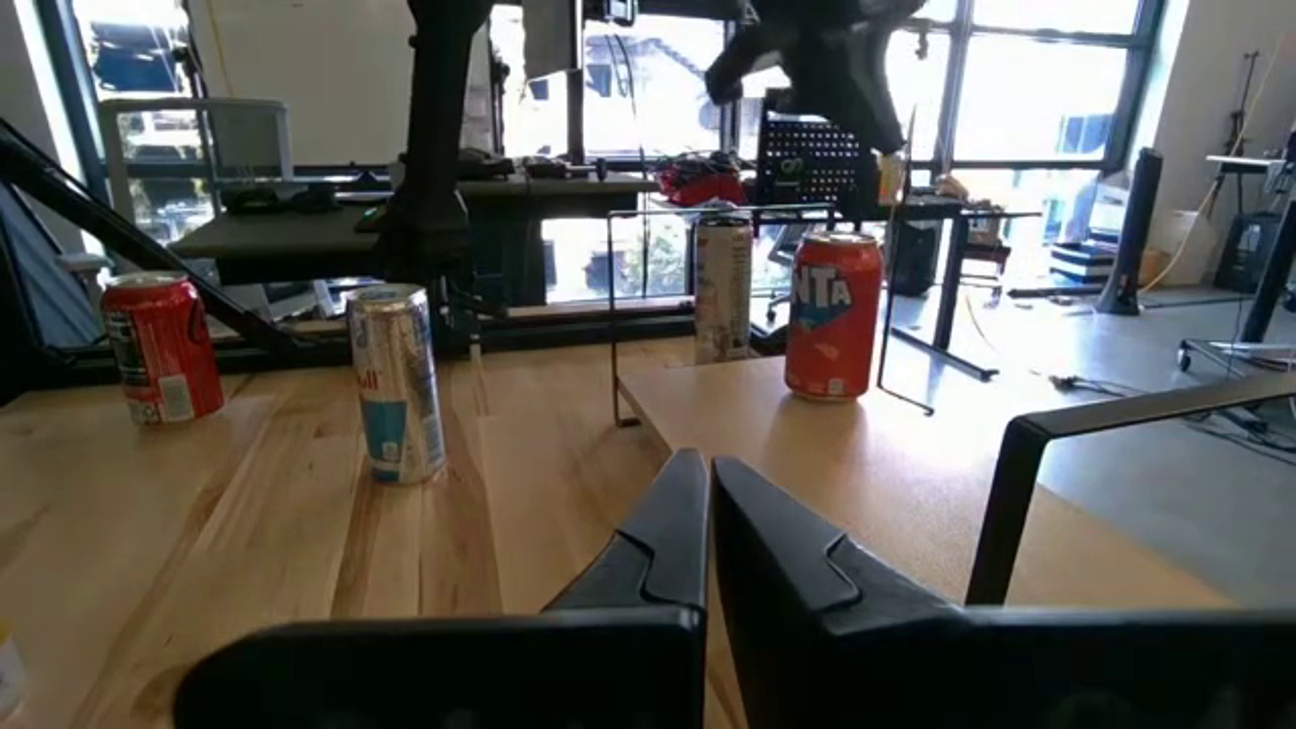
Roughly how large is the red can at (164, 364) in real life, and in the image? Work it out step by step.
Real span ≈ 12.1 cm
Edges: (143, 272), (178, 420)
Apparent span = √((178 - 143)² + (420 - 272)²) = 152 px
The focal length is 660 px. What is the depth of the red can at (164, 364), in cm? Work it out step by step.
Distance = focal length · real span / apparent span = 660 · 12.1 / 152 = 52.5 cm
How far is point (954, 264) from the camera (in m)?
3.378
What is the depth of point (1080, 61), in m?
4.403
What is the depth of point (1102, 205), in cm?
470.0
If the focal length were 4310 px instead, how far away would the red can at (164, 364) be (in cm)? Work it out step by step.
Distance = focal length · real span / apparent span = 4310 · 12.1 / 152 = 343.1 cm
